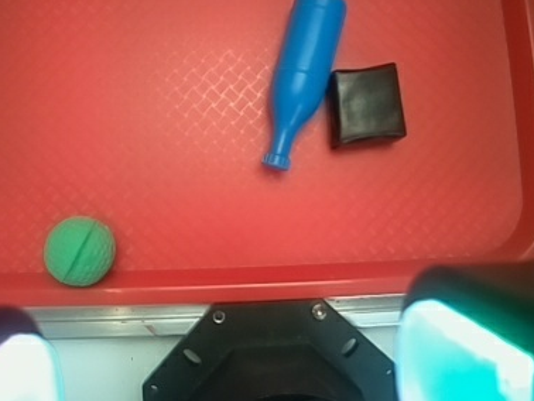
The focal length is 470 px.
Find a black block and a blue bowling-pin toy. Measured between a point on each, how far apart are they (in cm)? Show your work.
Black block: pixel (368, 106), depth ≈ 28.2 cm
Blue bowling-pin toy: pixel (301, 71), depth ≈ 27.7 cm
Offset in the image plane ≈ 4.6 cm
Depth offset = 28.2 - 27.7 = 0.5 cm
Total distance = √(offset in the image plane² + depth offset²) = √(4.6² + 0.5²) = 4.6 cm
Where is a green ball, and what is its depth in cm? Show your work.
Location: (79, 250)
Opposite edges: (44, 252), (115, 252)
Size in pixels = 115 - 44 = 71 px
Physical size ≈ 3.8 cm
Depth = focal length · physical size / size in pixels = 470 · 3.8 / 71 = 25.2 cm
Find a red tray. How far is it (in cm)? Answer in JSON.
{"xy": [88, 37], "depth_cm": 30.2}
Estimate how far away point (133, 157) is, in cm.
29.5
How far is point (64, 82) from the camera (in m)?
0.299
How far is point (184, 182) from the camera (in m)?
0.294
